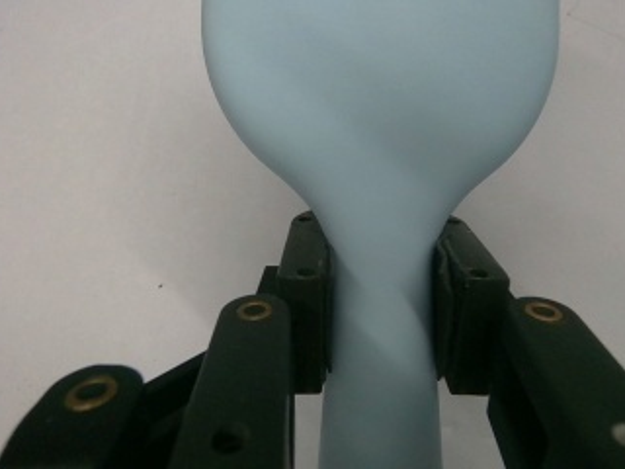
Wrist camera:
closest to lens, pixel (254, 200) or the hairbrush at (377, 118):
The hairbrush at (377, 118)
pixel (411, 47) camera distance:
7.2 cm
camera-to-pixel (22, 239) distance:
18.2 cm
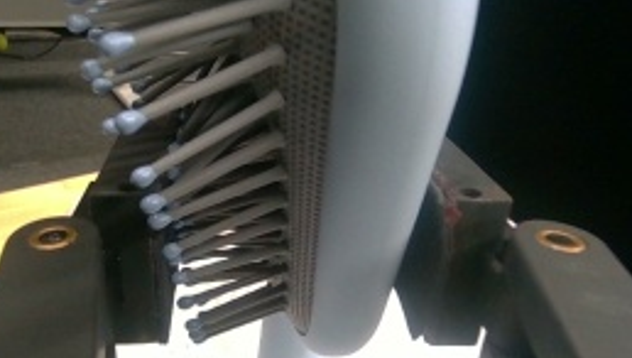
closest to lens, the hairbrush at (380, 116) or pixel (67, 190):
The hairbrush at (380, 116)
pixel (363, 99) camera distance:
6.8 cm
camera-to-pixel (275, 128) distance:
7.9 cm
